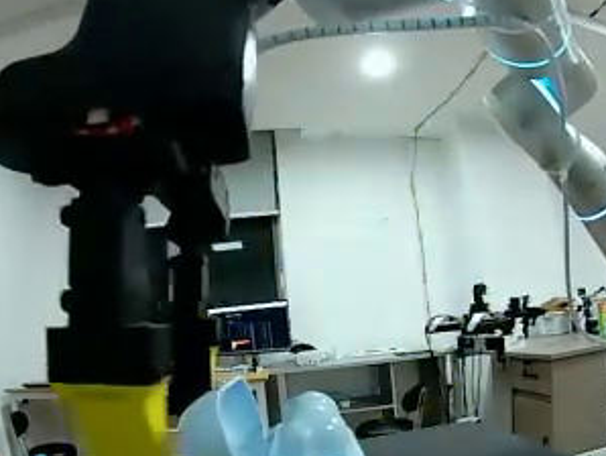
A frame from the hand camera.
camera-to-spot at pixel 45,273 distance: 2.84 m
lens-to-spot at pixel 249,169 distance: 3.28 m
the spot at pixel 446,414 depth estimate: 2.38 m
